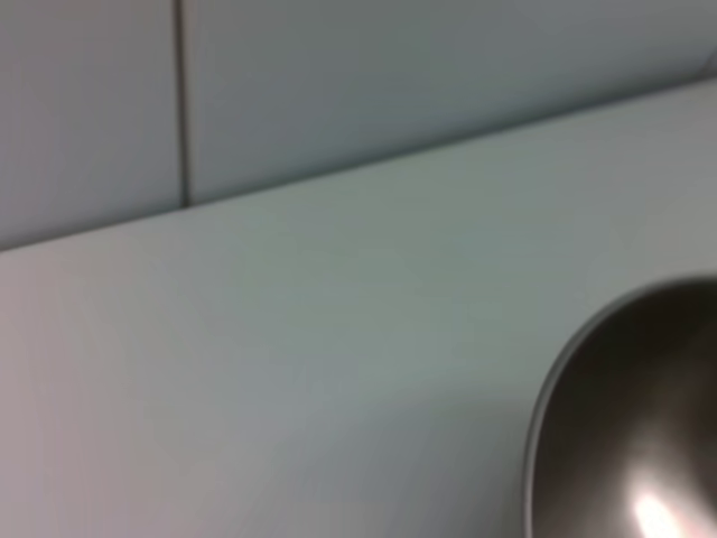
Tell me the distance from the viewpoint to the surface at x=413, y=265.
35 centimetres.
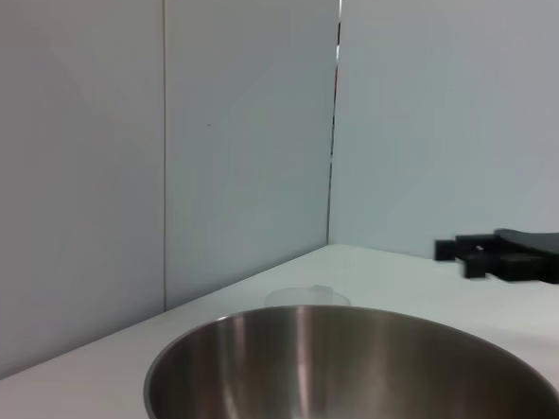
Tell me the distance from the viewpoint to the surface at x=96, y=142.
55 centimetres.
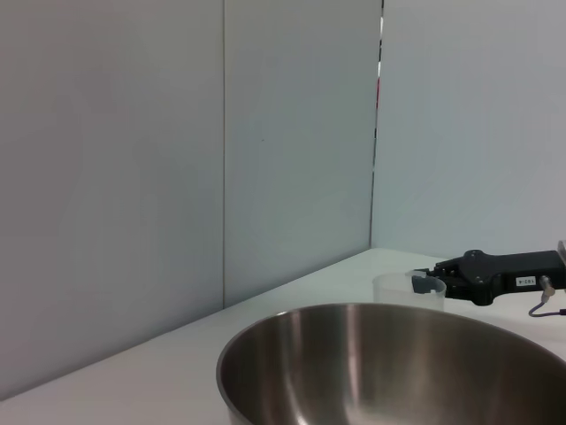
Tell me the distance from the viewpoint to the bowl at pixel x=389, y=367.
44 centimetres.
